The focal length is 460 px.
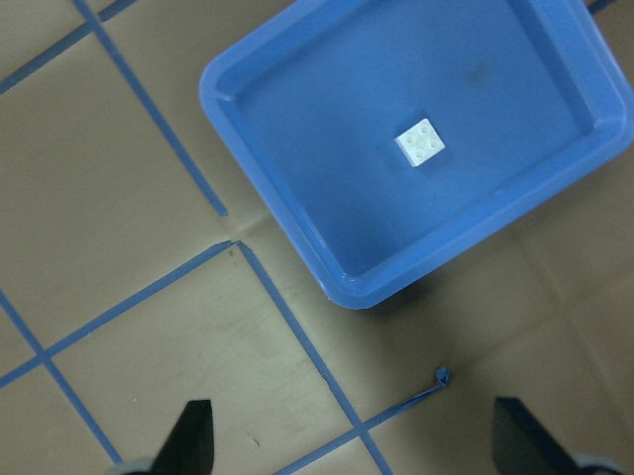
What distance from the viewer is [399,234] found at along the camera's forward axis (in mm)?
431

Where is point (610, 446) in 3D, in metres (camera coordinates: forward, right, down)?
(0.454, 0.281, 0.208)

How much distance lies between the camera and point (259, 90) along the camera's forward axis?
411 mm

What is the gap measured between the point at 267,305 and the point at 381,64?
24.7cm

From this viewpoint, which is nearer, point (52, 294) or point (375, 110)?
point (375, 110)

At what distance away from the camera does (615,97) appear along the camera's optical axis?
0.38 metres

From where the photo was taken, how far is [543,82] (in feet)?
1.34

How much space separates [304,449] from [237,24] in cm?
41.2

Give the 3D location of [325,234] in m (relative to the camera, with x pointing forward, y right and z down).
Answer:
(0.424, 0.000, -0.002)

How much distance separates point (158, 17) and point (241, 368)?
1.099ft

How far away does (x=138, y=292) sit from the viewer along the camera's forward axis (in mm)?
450

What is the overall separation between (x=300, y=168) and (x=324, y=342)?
6.64 inches

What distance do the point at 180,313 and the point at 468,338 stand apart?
280 millimetres

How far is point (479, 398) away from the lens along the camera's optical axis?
45.1 cm

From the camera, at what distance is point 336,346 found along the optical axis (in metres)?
0.45

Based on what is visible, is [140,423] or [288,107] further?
[140,423]

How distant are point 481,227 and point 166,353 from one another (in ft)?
1.06

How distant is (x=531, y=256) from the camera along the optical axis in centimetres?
42.8

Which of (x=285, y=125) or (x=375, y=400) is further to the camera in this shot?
(x=375, y=400)

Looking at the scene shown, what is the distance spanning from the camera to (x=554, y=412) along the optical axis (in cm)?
44.8

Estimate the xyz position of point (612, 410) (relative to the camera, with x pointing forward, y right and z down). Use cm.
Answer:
(44.6, 27.8, 16.8)
